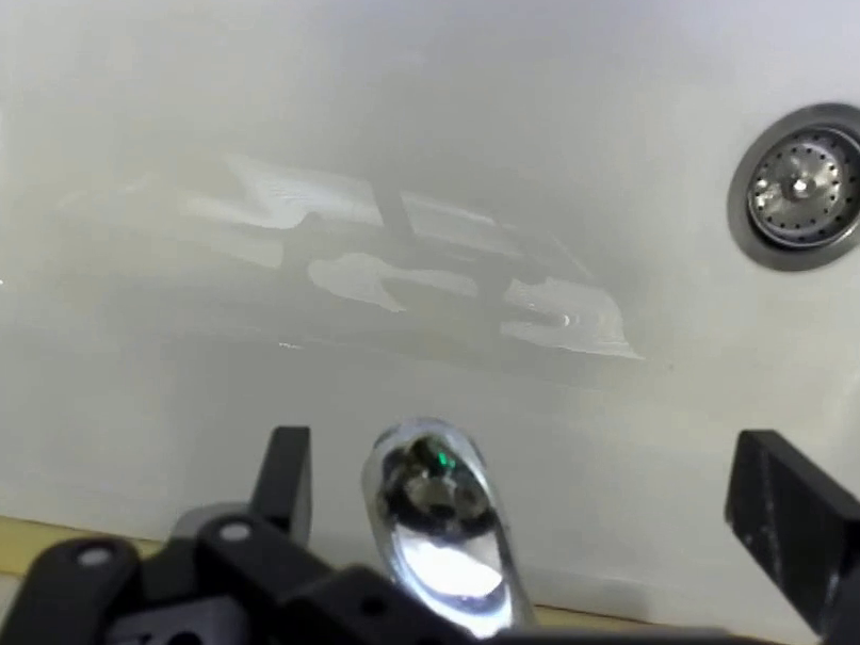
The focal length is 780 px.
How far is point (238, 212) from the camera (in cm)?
50.9
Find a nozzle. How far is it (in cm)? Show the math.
Position in the image: (444, 529)
Edge pixels: (379, 550), (500, 512)
Size in the image = √((500 − 379)² + (550 − 512)²) = 127 px
True size ≈ 2.7 cm
Depth = focal length × true size ÷ size in the image = 780 × 2.7 ÷ 127 = 16.6 cm
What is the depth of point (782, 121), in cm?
50.1
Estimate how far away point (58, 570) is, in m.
0.104
